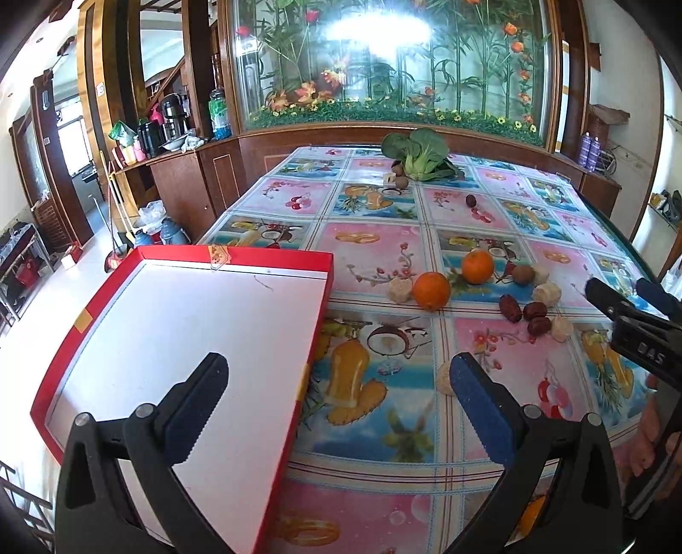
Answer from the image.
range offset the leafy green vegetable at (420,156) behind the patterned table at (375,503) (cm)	30.4
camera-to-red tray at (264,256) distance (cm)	23.5
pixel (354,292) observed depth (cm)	23.8
